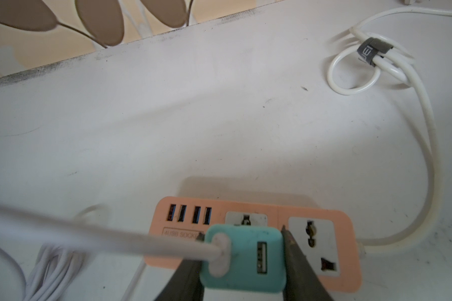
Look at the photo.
Q: Horizontal and vertical move so the jaws point at the single peach power strip at <347, 247> (m)?
A: Slide 0.078 metres to the right and 0.029 metres down.
Q: Teleop check — nudging the hand 0.04 metres forward, would it still be short of the single peach power strip at <347, 247>?
A: no
